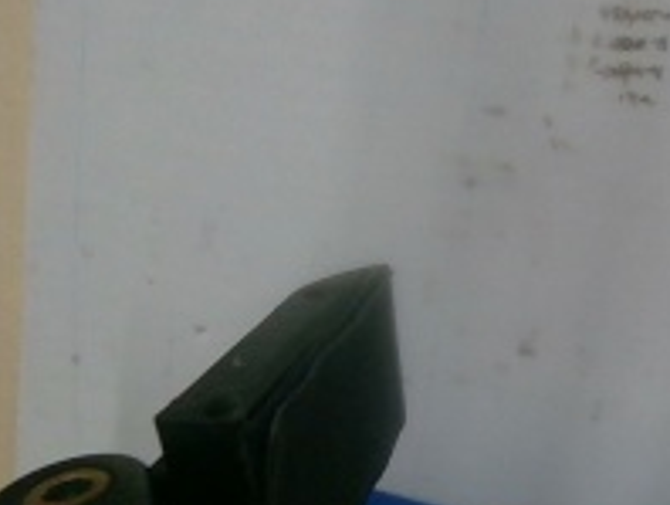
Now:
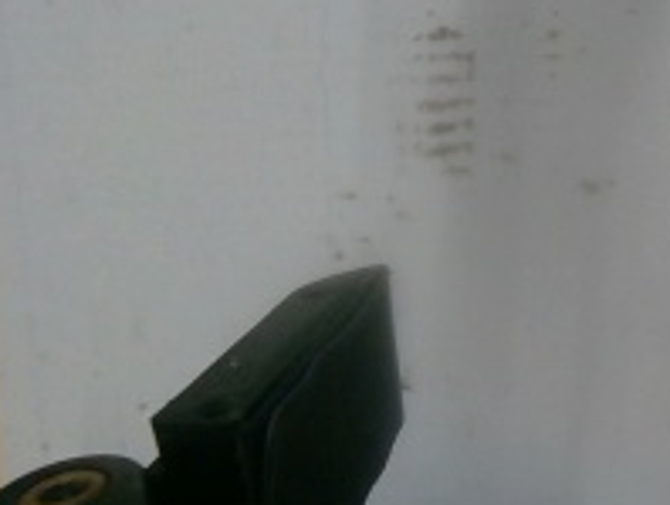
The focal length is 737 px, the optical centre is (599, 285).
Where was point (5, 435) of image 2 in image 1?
[30, 338]
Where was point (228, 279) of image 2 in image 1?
[329, 191]
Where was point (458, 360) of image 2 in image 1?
[597, 330]
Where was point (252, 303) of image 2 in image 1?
[354, 224]
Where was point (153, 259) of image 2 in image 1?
[240, 153]
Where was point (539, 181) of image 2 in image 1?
out of view
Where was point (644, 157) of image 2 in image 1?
out of view
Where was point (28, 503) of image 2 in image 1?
on the gripper
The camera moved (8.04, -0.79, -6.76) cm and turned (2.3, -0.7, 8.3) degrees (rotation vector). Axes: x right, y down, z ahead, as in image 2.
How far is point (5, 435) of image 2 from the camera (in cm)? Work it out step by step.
Match in image 1: (30, 338)
Lens distortion: too large to triangulate
Estimated depth ≈ 42.0 cm
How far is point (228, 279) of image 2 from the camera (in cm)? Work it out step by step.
Match in image 1: (329, 191)
Lens distortion: small
With the camera's turn undone = (329, 191) rotated by (-2.3, 0.7, -8.3) degrees = (331, 260)
Disparity in x = 331 − 228 = 103 px
Pixels from centre = 331 − 599 = -268 px
Depth = (focal length × move right − pixels from centre × move ahead) ÷ disparity = (737 × 8.04 − (-268) × (-6.76)) ÷ 103 = (5925.48 − 1811.68) ÷ 103 = 4113.8 ÷ 103 = 39.9 cm
